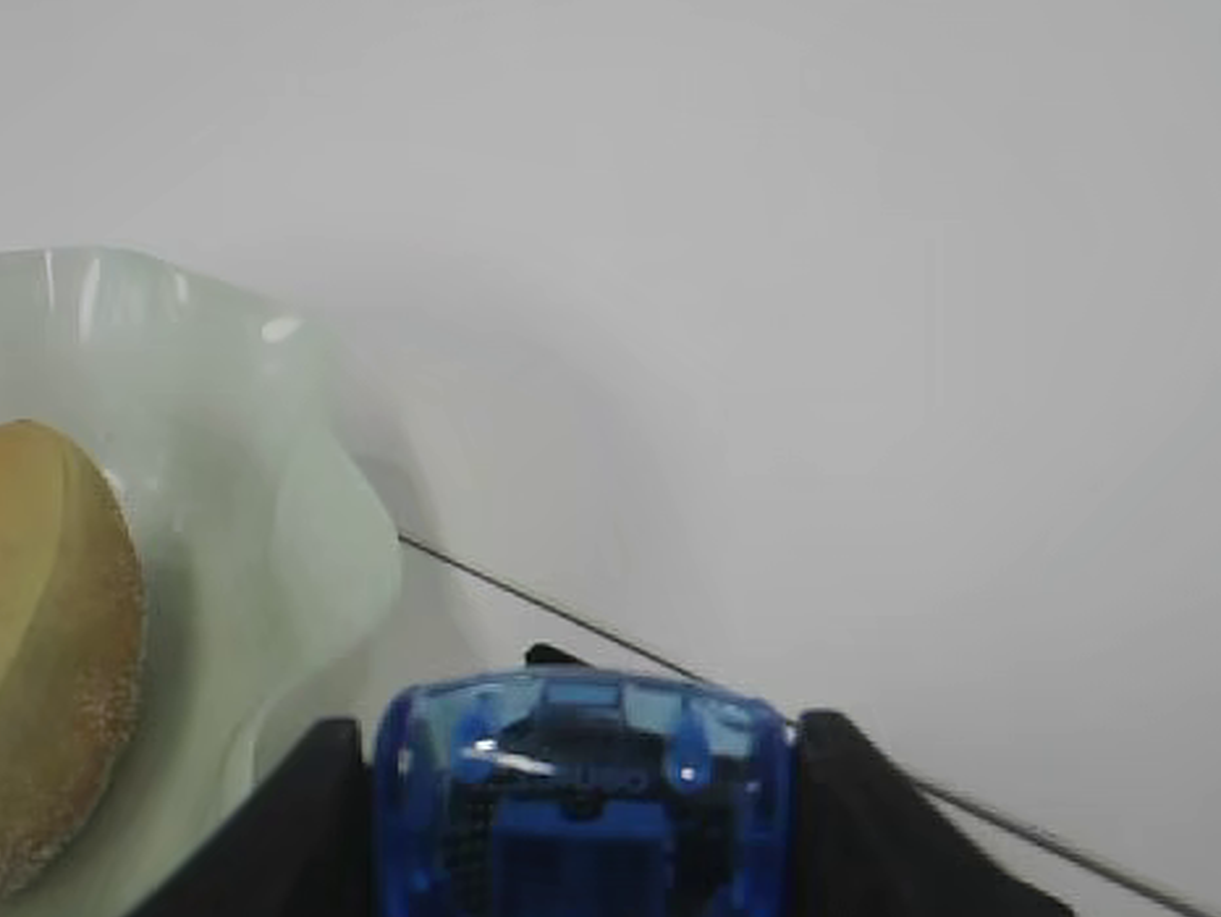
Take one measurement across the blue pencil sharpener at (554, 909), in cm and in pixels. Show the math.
Real size ≈ 3.4 cm
Edge pixels: (378, 909), (782, 909)
Apparent size = 782 - 378 = 404 px
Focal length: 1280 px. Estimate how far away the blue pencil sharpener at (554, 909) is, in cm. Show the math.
Distance from the camera = focal length · real size / apparent size = 1280 · 3.4 / 404 = 10.8 cm
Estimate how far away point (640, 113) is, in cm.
42.0
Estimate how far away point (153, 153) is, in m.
0.463
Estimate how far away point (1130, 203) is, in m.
0.350
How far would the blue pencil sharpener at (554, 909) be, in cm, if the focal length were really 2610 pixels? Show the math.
Distance from the camera = focal length · real size / apparent size = 2610 · 3.4 / 404 = 22.0 cm
